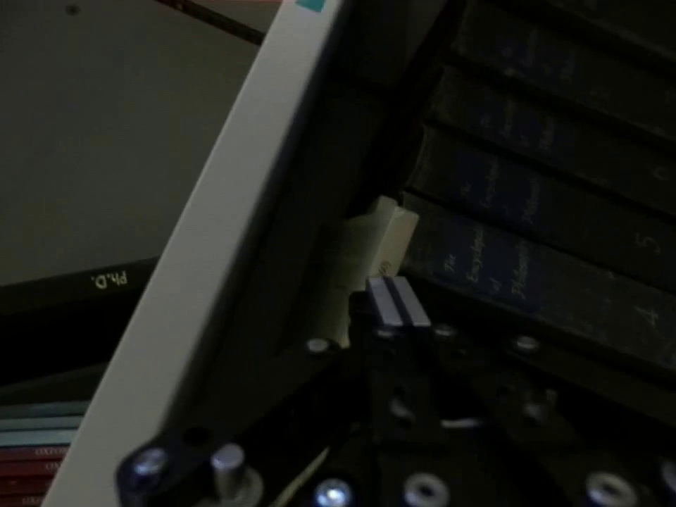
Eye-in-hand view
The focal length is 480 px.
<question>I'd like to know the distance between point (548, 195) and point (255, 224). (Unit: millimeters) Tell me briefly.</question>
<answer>Straight-line distance, point (548, 195) to point (255, 224): 207 millimeters.</answer>
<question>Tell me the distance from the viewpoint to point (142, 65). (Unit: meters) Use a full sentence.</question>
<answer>The estimated depth of point (142, 65) from the camera is 0.511 meters.</answer>
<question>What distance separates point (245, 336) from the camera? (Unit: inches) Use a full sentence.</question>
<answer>Looking through the camera, point (245, 336) is about 18.2 inches away.</answer>
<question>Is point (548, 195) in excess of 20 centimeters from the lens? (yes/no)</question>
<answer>yes</answer>
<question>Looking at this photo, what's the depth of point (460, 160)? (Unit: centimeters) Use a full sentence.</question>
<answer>Point (460, 160) appears at a camera distance of 30.5 centimeters.</answer>
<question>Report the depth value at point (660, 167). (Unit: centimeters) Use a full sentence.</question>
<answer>From the lens, point (660, 167) is about 34.2 centimeters away.</answer>
